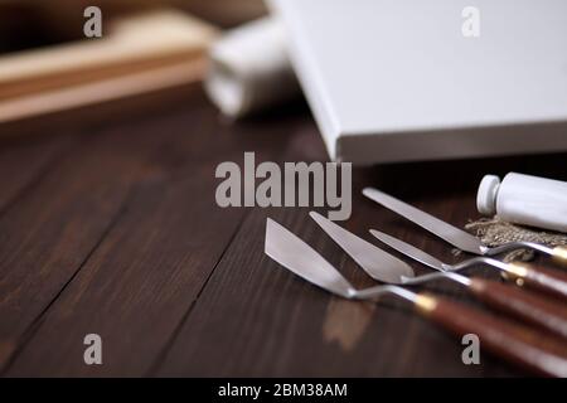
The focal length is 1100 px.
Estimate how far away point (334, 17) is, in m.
0.738
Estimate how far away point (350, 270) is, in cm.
62.3
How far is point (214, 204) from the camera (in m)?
0.712
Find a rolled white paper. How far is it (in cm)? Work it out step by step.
Position in the image: (250, 68)
Edges: (223, 112), (277, 23)
Size in the image = √((277 - 223)² + (112 - 23)²) = 104 px
Physical size ≈ 8.0 cm
Depth = focal length × physical size / size in the image = 1100 × 8.0 / 104 = 84.6 cm
